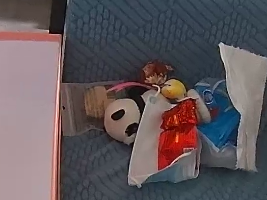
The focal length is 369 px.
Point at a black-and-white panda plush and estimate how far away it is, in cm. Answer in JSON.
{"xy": [123, 123], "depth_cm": 50.9}
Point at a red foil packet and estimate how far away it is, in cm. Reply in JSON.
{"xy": [179, 135], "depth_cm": 49.7}
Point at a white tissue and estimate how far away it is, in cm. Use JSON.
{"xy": [245, 106], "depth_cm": 53.2}
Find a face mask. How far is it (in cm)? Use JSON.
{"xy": [147, 155], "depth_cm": 50.9}
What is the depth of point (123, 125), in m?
0.51
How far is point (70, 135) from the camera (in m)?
0.52
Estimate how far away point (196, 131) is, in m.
0.49
